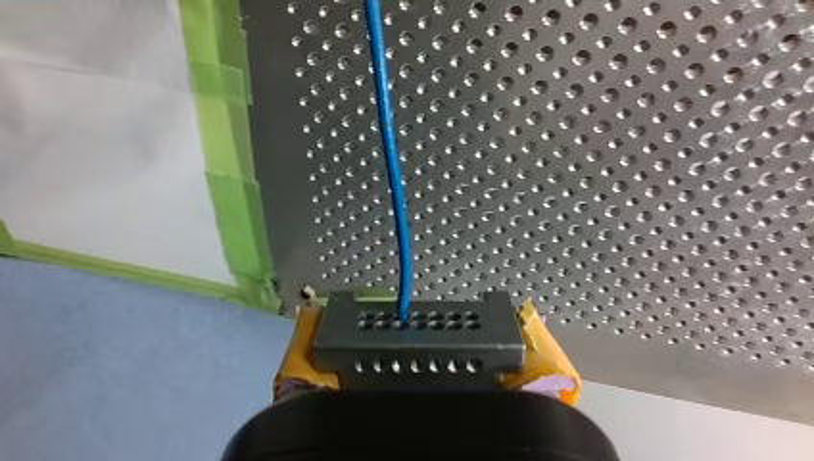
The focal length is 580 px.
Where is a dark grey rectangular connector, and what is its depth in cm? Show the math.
Location: (448, 350)
Edge pixels: (315, 340), (523, 340)
Size in pixels = 523 − 315 = 208 px
True size ≈ 4.1 cm
Distance from the camera = focal length × true size / size in pixels = 580 × 4.1 / 208 = 11.4 cm
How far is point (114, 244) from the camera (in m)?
0.541
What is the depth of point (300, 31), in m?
0.354
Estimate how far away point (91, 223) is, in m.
0.530
